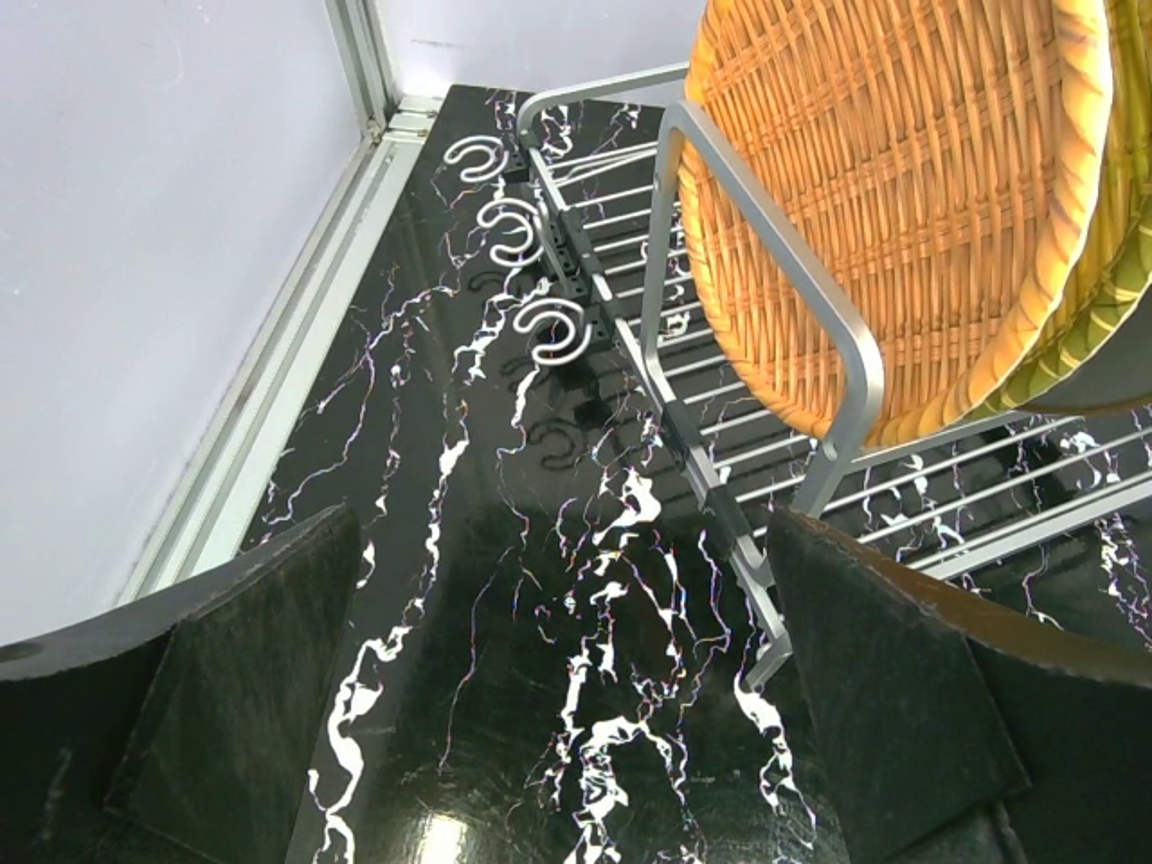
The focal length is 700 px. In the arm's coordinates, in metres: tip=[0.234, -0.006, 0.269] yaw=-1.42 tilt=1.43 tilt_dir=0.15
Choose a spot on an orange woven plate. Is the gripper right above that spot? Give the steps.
Orange woven plate: at (922, 134)
Going straight down, the gripper lands at: (572, 740)
Error right in the image ~ 0.096 m
Error up in the image ~ 0.112 m
Image right, in the arm's axes = (cos(yaw), sin(yaw)) = (cos(-1.42), sin(-1.42)) = (0.150, -0.989)
Image up, in the arm's axes = (-sin(yaw), cos(yaw)) = (0.989, 0.150)
Move = error right * image right + error up * image up = 0.096 * (0.150, -0.989) + 0.112 * (0.989, 0.150) = (0.125, -0.078) m
Goal = tip + move = (0.234, -0.006) + (0.125, -0.078) = (0.359, -0.084) m
Distance to move = sqrt(0.125**2 + (-0.078)**2) = 0.147 m
Lined up (within 0.02 m)? 0.147 >= 0.02, so no
